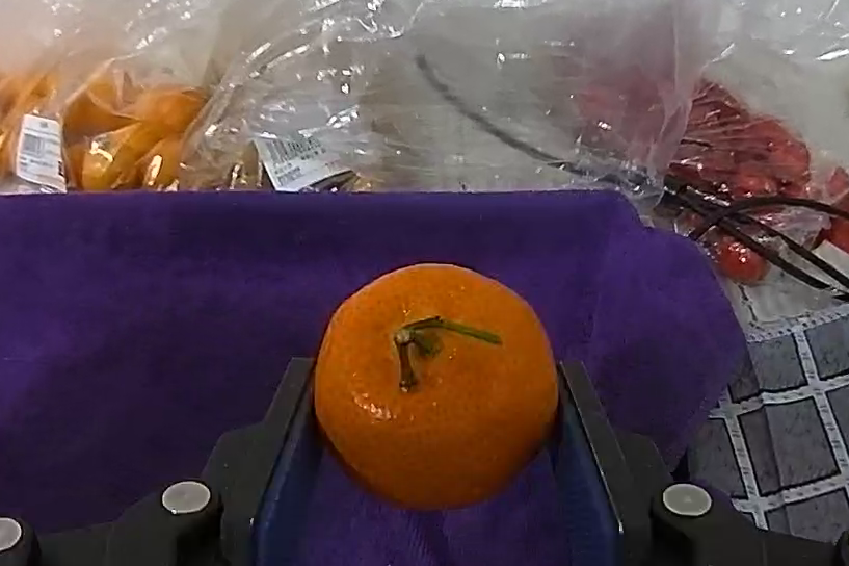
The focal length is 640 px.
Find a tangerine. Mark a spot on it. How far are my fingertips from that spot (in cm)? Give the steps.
Where the fingertips would meet: at (441, 392), depth: about 12.9 cm
Tangerine: at (432, 372), depth: about 9.4 cm
Forward = object depth - fingertip depth = 9.4 - 12.9 = -3.5 cm
Right of the fingertips: about -0.2 cm
Down from the fingertips: about -1.3 cm
Straight-line distance = sqrt(forward^2 + right^2 + down^2) = sqrt((-3.5)^2 + (-0.2)^2 + (-1.3)^2) = 3.7 cm
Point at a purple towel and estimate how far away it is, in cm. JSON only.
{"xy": [62, 354], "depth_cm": 23.6}
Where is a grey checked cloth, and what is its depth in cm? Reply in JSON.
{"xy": [830, 434], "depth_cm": 19.8}
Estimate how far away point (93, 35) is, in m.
0.30
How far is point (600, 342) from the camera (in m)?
0.22
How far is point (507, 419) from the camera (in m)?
0.10
